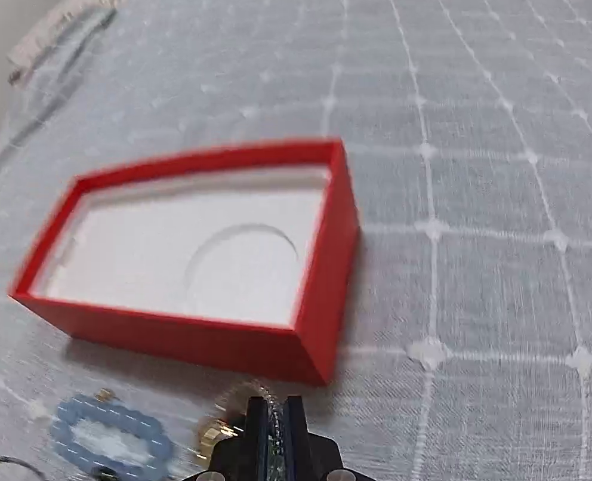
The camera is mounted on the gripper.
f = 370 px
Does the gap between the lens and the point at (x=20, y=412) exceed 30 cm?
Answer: no
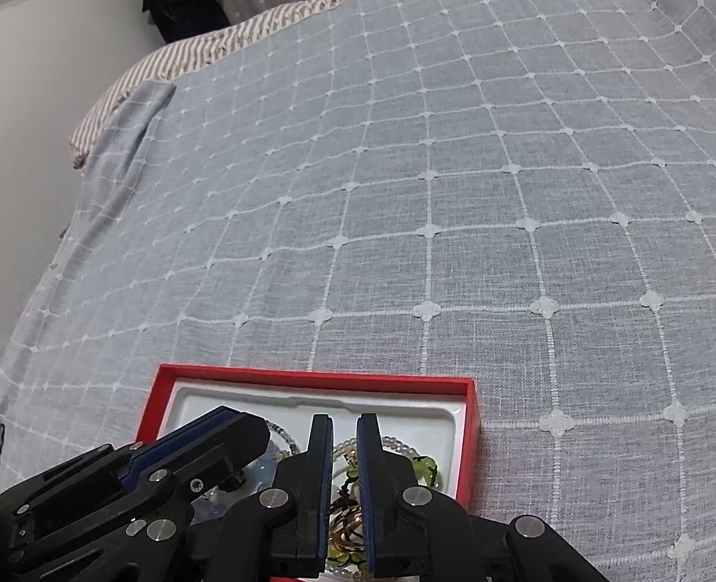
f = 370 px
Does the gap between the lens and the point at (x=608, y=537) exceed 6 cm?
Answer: yes
